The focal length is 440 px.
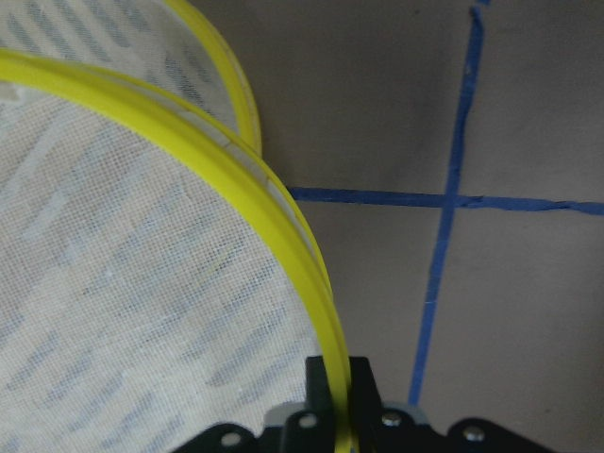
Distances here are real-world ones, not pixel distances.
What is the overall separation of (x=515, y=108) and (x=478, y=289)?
0.140 meters

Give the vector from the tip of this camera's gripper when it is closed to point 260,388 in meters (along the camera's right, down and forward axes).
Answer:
(-0.029, 0.005, 0.008)

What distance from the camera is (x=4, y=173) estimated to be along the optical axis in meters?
0.142

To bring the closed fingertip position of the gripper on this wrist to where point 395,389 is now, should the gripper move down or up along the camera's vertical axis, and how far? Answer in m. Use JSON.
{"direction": "down", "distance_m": 0.083}

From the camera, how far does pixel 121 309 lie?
160 mm

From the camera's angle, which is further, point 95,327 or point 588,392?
point 588,392

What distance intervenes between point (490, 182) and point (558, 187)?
5.2 cm

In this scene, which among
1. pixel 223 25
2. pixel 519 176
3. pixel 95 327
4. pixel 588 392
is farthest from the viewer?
pixel 588 392

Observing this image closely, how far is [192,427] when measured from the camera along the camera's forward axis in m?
0.176

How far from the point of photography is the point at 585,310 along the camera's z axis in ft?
1.179

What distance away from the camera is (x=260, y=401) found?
17.1 cm

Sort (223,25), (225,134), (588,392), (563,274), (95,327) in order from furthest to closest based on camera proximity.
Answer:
1. (588,392)
2. (563,274)
3. (223,25)
4. (95,327)
5. (225,134)

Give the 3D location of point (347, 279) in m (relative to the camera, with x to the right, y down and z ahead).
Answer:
(0.034, 0.042, 0.345)

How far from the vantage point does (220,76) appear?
26.6 cm

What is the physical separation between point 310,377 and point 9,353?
0.113m

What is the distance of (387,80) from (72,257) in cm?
23.0

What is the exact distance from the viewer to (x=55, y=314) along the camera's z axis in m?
0.159

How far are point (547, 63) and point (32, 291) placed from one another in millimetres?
328

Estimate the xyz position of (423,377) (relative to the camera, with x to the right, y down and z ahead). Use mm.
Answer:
(102, 130, 375)

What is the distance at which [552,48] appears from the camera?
0.970 feet

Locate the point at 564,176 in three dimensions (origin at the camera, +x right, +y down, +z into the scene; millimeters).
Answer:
(193, -37, 324)

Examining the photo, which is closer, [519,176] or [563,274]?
[519,176]

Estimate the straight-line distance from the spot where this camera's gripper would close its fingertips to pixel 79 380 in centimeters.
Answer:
9.7

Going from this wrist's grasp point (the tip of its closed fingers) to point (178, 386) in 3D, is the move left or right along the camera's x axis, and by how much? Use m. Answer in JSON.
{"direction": "left", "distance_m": 0.060}

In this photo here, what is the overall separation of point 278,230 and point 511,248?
27.7 centimetres

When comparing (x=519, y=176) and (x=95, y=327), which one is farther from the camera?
(x=519, y=176)

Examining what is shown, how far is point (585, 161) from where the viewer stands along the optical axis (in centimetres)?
32.1
